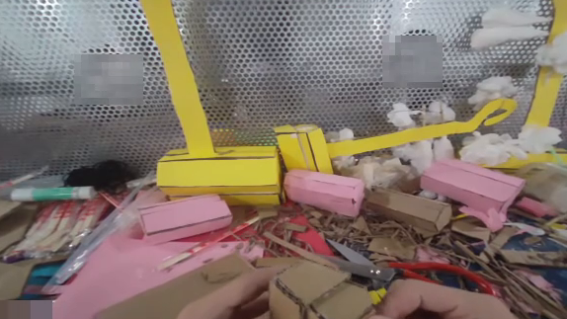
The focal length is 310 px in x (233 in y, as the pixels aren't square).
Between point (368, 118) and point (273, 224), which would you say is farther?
point (368, 118)

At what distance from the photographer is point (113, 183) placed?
60.7 cm

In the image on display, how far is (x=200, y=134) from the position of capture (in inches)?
19.46

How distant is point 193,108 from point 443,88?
439 millimetres

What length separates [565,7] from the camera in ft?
1.525

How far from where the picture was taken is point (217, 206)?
472 millimetres

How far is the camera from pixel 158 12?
413 millimetres

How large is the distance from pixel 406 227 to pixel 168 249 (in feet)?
1.096

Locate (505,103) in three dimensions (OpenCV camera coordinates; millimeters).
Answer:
(394, -133, 531)

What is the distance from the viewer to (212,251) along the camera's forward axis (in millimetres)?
424

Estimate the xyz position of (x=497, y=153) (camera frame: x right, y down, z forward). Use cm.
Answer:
(36.3, -1.3, 50.3)

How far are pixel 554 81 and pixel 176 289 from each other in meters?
0.703

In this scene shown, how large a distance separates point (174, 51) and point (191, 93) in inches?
2.84

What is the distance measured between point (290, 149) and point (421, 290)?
36.3 cm

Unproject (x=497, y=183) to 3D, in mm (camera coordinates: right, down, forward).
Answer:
(313, 47, 432)

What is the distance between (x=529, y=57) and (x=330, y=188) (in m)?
0.478

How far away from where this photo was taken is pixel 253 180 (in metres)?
0.474

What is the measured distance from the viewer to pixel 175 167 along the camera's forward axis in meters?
0.495

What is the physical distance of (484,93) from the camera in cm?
54.1

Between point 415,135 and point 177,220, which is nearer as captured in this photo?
point 177,220
